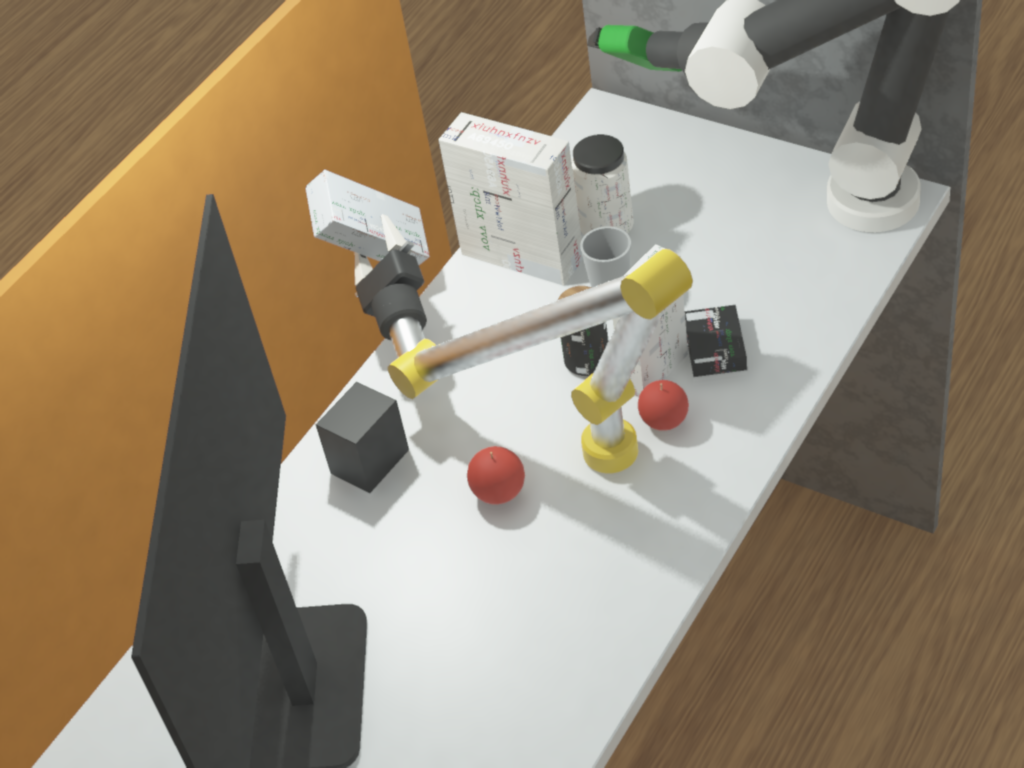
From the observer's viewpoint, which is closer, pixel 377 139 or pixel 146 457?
pixel 146 457

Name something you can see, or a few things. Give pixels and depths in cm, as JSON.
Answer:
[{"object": "monitor", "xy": [236, 562], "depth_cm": 183.3}, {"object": "cup", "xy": [606, 254], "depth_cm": 238.7}]

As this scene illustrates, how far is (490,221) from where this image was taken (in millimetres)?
2421

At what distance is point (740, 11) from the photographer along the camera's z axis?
2.248 meters

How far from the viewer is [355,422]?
2.190 meters

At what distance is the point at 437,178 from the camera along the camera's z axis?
3.860m

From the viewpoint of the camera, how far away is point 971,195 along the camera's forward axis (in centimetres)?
362.4

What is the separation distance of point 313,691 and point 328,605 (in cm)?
12.3

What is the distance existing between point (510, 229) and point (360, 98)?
1.734 feet

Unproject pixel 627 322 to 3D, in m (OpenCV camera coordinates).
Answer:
(0.126, -0.067, 1.956)

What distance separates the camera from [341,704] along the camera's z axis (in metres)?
2.023

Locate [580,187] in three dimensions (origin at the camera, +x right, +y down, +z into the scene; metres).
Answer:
(0.092, -0.265, 2.423)

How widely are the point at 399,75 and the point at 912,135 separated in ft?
2.931

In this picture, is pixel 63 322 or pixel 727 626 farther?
pixel 727 626

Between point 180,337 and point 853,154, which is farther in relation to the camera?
point 180,337

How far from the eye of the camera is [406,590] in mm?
2131

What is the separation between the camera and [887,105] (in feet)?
7.525

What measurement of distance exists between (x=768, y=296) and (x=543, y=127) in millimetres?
1635
